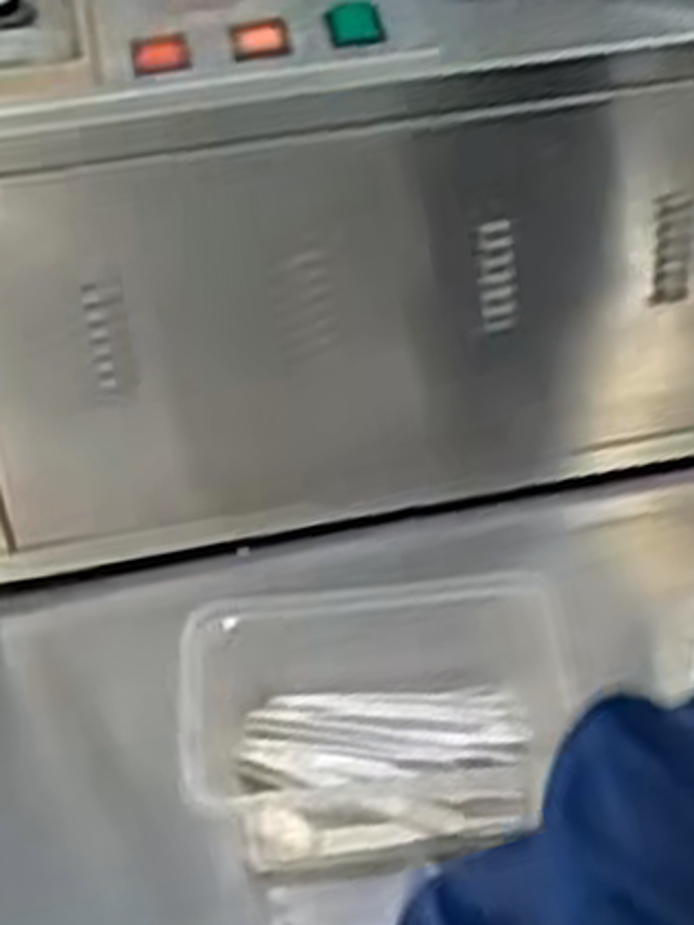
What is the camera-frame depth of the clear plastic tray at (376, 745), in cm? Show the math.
Opposite edges: (178, 711), (575, 711)
Actual span across the line of sight ~ 17.8 cm
Apparent span = 575 - 178 = 397 px
Focal length ~ 1730 px
Depth = focal length * actual span / apparent span = 1730 * 17.8 / 397 = 77.6 cm
